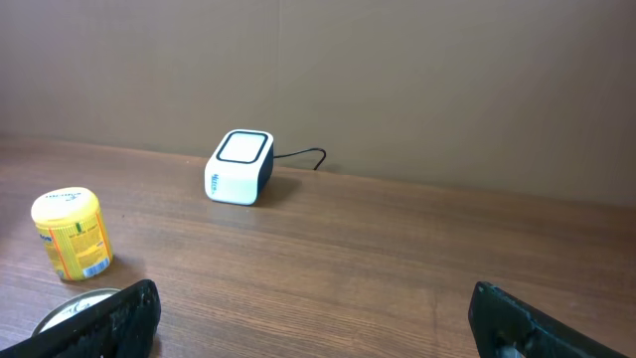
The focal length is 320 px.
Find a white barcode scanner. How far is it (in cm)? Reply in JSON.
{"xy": [239, 167], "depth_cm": 50.6}
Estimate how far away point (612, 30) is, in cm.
47.9
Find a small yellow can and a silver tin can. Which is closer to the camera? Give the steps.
Small yellow can: pixel (67, 217), depth ≈ 32.3 cm
Silver tin can: pixel (70, 306), depth ≈ 28.2 cm
Compare the depths: 28.2 < 32.3
Closer to the camera: silver tin can
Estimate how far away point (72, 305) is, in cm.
28.1
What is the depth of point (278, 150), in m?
0.671
